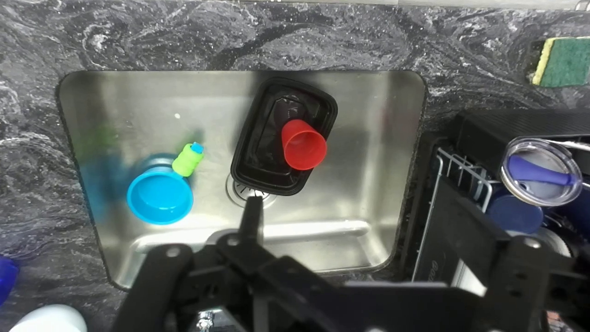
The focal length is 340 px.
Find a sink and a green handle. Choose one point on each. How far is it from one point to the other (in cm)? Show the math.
Sink: pixel (359, 193), depth ≈ 75.9 cm
Green handle: pixel (187, 160), depth ≈ 62.7 cm
Offset in the image plane ≈ 35.1 cm
Depth offset = 75.9 - 62.7 = 13.2 cm
Total distance = √(offset in the image plane² + depth offset²) = √(35.1² + 13.2²) = 37.5 cm
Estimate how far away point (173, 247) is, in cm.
10.7
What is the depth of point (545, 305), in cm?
8.1
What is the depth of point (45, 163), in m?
0.48
